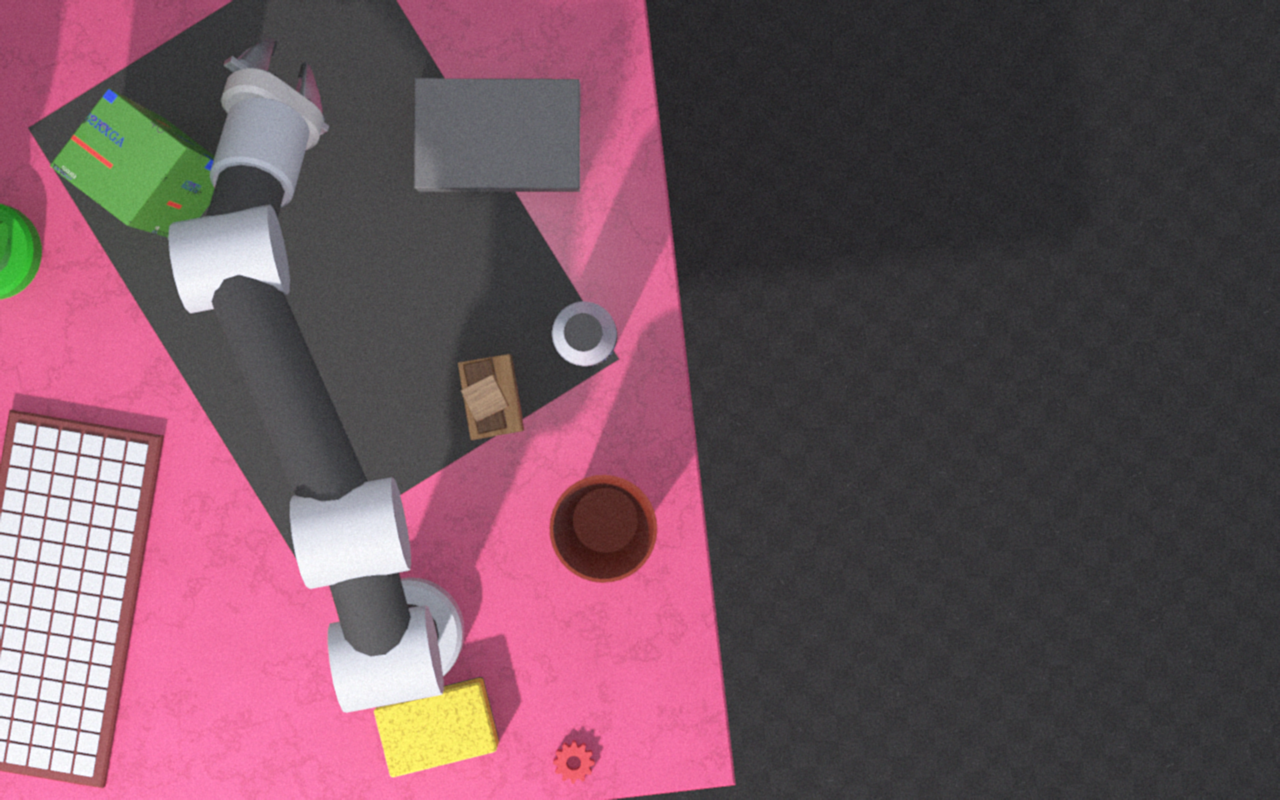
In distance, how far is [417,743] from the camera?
5.984 feet

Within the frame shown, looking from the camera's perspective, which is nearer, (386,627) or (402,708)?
(386,627)

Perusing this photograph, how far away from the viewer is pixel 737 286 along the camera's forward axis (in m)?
2.481

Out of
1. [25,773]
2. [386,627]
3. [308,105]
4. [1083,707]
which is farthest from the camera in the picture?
[1083,707]

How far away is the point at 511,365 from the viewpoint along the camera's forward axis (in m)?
1.827

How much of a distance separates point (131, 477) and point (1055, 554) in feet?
3.628

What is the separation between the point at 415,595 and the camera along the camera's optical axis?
182.6cm

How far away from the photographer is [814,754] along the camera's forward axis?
248.7 centimetres

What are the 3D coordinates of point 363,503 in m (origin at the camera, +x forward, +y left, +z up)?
(1.588, 0.199, -0.075)

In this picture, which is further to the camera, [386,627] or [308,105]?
[308,105]

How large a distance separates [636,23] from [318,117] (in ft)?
0.954

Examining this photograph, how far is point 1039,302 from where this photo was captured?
8.140 feet

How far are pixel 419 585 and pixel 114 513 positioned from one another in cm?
26.5

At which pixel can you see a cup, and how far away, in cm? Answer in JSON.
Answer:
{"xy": [603, 528], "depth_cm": 185.7}

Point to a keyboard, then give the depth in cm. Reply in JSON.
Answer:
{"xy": [68, 588], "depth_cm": 184.4}

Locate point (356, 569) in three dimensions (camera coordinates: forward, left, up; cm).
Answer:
(159.5, 20.5, -12.3)

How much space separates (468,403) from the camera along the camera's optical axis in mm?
1775

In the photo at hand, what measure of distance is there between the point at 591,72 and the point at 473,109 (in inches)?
4.32

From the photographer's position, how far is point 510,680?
1862mm
